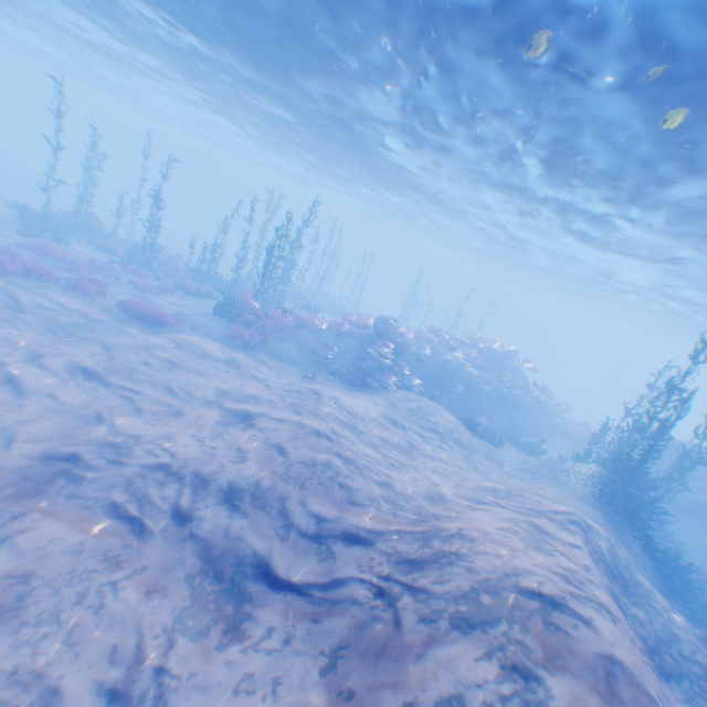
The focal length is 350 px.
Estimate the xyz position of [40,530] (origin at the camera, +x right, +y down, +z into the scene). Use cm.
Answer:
(-486, 275, 548)

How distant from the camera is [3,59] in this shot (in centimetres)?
5638

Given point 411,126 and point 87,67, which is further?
point 87,67

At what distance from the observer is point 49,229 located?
2225 centimetres

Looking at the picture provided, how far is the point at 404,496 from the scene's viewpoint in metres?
8.75

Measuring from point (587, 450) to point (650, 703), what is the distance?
15.1 metres

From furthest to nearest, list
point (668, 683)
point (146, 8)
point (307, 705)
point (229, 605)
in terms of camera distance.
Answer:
point (146, 8)
point (668, 683)
point (229, 605)
point (307, 705)

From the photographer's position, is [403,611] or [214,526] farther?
[214,526]

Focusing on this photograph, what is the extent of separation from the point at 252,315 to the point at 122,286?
22.6 feet

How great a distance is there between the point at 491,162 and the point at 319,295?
90.9 ft

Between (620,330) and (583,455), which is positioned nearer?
(583,455)

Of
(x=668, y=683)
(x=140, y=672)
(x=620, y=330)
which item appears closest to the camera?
(x=140, y=672)

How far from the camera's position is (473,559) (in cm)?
550

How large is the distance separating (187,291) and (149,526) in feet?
63.0

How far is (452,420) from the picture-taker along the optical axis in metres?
16.0

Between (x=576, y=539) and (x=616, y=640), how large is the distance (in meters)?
3.43

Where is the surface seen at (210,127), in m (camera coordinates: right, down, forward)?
(-15.86, -25.04, 39.19)

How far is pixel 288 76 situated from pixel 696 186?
1751 centimetres

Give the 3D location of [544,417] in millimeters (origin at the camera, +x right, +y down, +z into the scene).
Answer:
(13620, 4540, 25266)

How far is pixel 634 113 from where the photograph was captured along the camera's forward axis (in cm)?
988

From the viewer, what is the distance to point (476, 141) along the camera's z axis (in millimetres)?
15617

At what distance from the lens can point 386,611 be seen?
4918 mm

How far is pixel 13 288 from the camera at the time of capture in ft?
44.9
